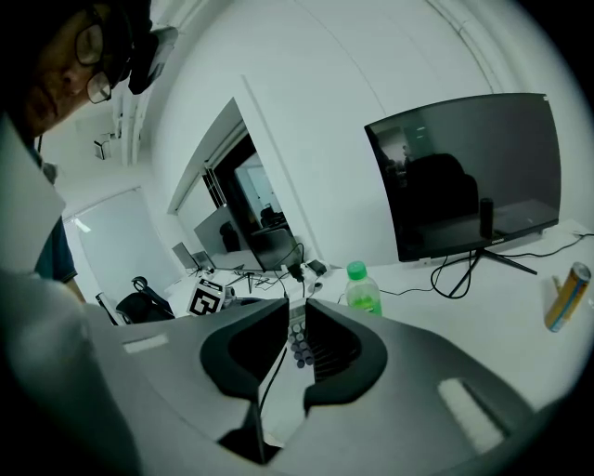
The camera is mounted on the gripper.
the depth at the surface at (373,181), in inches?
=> Estimated at 18.9in.
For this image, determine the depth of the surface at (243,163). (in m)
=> Maybe 1.006m.
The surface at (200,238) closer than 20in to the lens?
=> no
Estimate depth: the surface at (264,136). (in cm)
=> Somewhere near 57.6cm.
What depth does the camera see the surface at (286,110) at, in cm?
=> The camera is 49.7cm from the surface at (286,110).
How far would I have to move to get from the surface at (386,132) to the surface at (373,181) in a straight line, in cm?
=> Roughly 26.1cm.
